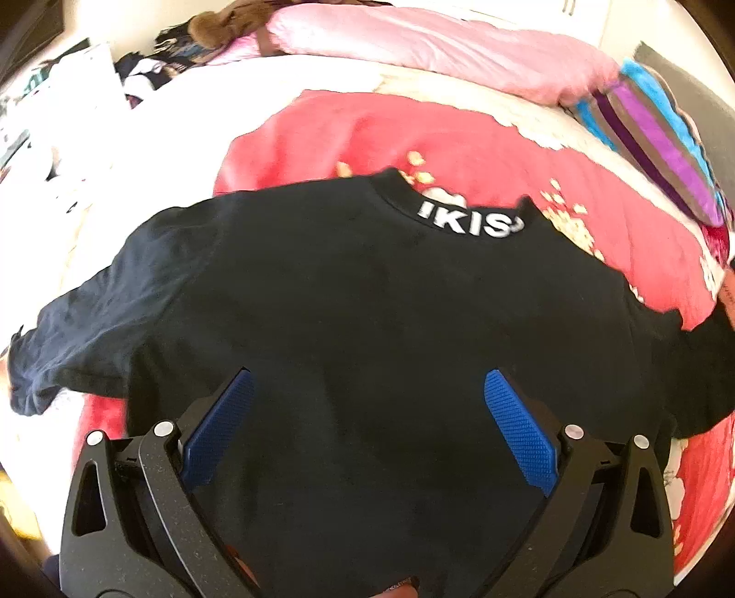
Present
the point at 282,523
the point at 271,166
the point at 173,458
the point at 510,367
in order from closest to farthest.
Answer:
1. the point at 173,458
2. the point at 282,523
3. the point at 510,367
4. the point at 271,166

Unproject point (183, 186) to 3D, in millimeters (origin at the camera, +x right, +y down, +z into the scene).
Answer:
(-203, -117, 248)

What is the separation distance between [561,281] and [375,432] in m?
0.180

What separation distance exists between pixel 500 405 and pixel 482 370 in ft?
0.210

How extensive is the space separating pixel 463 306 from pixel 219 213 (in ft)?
0.621

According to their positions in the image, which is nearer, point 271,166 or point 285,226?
point 285,226

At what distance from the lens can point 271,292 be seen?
0.167 m

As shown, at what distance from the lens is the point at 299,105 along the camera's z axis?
293 millimetres

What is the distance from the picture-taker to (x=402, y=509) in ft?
0.372

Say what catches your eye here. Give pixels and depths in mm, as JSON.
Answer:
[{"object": "black sweatshirt", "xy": [368, 313], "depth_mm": 169}]

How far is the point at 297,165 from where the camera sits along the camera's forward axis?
0.769 ft

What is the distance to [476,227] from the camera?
20.7 centimetres

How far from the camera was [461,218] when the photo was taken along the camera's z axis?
0.685 ft

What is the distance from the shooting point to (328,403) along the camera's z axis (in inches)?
5.51

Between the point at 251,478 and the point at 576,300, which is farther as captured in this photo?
the point at 576,300

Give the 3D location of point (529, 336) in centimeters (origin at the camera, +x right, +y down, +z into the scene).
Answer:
(10.9, 2.9, 16.6)

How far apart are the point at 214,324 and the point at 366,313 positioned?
93 millimetres

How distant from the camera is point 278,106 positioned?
340 millimetres
